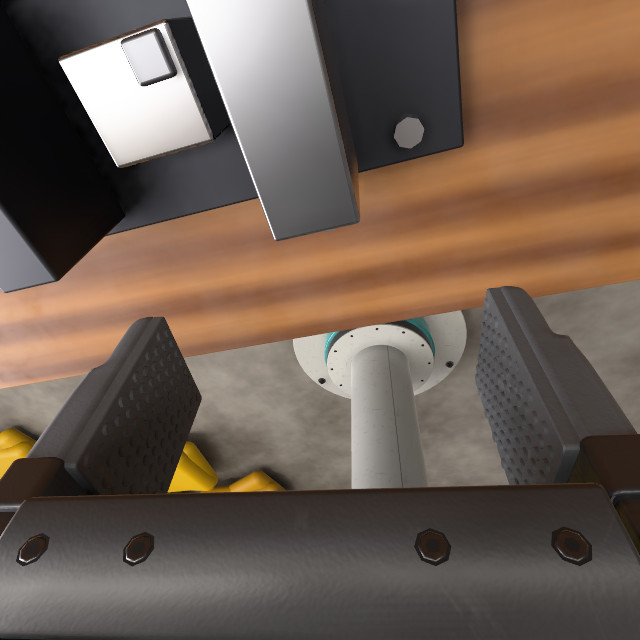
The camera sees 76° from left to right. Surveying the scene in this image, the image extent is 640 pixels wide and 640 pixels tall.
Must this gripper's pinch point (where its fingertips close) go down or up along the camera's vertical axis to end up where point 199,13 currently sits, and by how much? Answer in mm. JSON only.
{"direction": "up", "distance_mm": 110}

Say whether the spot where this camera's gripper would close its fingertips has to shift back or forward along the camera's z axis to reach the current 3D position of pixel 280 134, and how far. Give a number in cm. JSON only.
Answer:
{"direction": "forward", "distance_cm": 2.5}

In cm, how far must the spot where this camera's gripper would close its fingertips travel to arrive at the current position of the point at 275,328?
21.6

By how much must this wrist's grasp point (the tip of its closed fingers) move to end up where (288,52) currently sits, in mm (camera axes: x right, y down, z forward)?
(-13, -101, 9)

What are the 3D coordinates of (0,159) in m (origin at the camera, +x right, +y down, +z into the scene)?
(-0.144, -0.072, 0.185)

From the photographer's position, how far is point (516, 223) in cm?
27.5

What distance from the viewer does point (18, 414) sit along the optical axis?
5.570 ft

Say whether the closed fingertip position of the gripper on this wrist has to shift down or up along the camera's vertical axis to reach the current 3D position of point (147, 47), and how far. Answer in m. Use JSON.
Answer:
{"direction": "up", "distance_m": 0.123}

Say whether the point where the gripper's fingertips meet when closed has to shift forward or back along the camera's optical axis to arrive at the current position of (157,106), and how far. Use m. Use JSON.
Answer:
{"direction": "forward", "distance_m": 0.058}

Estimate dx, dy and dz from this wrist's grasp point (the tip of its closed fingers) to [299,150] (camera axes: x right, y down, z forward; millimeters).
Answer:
(-10, -75, 28)

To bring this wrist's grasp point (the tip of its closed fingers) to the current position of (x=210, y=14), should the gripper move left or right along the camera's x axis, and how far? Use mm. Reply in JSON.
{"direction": "left", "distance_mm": 38}

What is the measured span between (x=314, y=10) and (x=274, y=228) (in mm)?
79

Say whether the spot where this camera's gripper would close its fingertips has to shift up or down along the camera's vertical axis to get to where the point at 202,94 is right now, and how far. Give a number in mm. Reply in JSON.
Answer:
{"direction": "up", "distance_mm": 115}

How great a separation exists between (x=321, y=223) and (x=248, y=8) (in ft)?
0.256

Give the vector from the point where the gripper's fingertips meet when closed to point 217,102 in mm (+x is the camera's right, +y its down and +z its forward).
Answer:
(-54, -121, 79)

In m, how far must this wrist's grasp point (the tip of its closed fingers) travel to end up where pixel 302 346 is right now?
1.185

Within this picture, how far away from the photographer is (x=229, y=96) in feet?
0.489

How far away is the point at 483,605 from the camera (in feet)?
0.164

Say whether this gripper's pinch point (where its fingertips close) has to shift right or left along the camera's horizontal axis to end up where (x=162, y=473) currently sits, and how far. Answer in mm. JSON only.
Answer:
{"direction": "left", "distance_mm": 47}

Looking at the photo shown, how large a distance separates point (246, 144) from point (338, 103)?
0.141 feet
